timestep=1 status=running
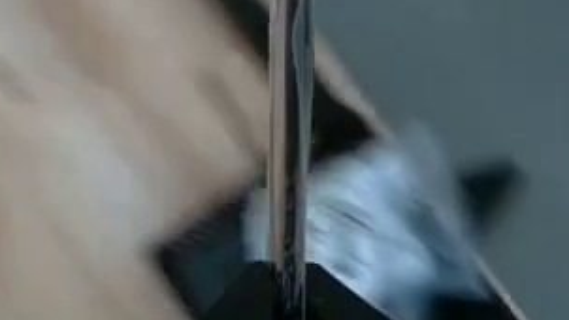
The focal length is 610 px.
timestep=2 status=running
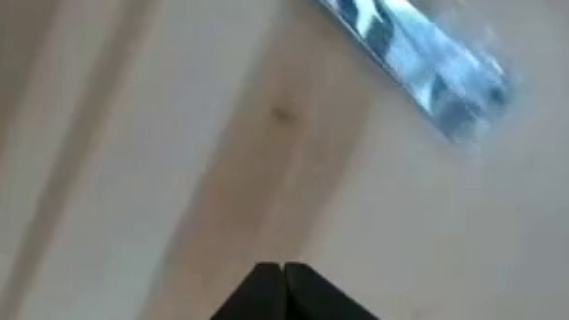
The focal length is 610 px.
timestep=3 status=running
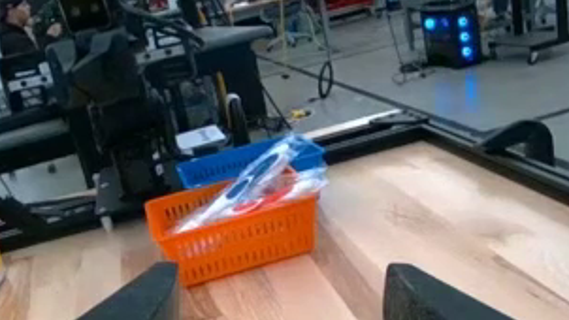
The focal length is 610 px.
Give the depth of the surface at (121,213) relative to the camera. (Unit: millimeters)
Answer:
718
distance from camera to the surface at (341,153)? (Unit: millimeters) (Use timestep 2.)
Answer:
188
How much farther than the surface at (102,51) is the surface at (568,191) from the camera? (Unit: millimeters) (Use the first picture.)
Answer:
1174
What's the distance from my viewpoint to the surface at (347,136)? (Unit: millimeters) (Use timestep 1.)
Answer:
378
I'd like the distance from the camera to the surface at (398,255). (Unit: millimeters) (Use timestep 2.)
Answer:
195
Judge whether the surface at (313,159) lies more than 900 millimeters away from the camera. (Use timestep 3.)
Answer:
no
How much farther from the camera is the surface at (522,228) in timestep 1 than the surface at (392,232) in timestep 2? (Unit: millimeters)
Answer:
1306
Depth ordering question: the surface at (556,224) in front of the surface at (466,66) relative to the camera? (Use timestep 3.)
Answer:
yes
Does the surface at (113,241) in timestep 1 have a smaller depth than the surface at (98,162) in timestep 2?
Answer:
no
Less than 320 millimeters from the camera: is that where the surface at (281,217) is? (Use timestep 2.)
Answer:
yes
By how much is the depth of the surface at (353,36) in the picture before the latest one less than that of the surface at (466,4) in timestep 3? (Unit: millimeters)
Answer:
4651
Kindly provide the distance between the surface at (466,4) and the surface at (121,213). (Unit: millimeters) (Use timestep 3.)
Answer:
4569
